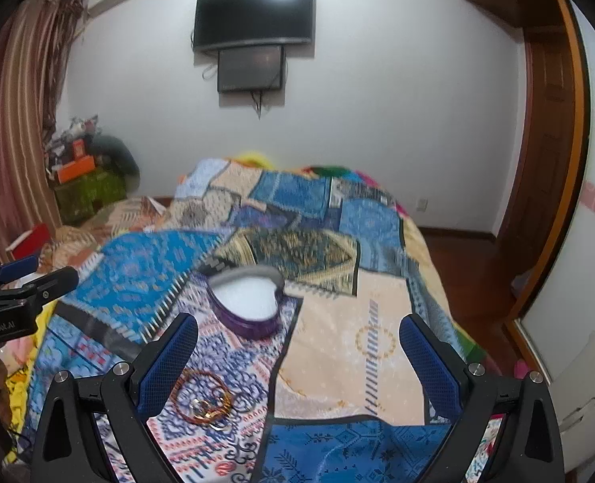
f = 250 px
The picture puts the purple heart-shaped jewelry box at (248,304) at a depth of 28.6 centimetres.
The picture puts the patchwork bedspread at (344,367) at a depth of 24.8 centimetres.
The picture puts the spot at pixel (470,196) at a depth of 161.0 centimetres.
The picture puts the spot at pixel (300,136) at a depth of 145.9 centimetres.
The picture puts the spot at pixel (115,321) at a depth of 23.9 centimetres.
